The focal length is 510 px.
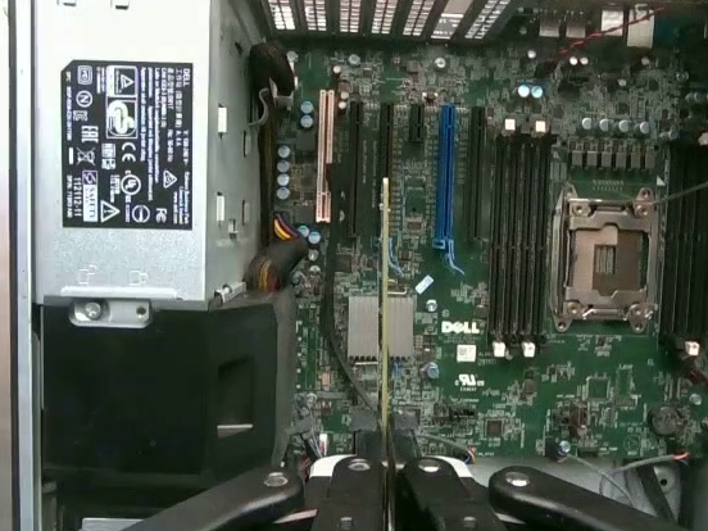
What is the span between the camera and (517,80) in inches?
13.50

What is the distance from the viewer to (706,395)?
36.2cm

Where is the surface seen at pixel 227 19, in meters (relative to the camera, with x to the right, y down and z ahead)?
(-0.058, -0.113, 0.229)

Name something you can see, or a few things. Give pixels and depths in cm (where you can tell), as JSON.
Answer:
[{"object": "ram", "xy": [385, 277]}, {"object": "motherboard", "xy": [489, 379], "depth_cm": 35.7}, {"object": "empty processor socket", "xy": [604, 258], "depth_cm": 35.0}]

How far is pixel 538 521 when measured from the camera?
0.309 feet

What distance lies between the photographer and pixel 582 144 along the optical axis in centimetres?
34.7

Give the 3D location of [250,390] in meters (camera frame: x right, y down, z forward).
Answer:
(-0.045, 0.055, 0.224)

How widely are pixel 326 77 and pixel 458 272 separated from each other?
16.1 centimetres

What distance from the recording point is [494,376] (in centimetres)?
35.7

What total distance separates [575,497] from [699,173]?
342mm

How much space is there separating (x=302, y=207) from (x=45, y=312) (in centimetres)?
17.6

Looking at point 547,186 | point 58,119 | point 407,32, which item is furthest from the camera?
point 547,186

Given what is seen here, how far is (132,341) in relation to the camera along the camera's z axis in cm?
19.9

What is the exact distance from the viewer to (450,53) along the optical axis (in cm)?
34.1

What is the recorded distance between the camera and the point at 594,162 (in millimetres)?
341

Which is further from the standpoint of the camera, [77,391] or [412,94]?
[412,94]

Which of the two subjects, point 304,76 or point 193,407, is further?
point 304,76

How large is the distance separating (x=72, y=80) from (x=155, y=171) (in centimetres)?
4.7
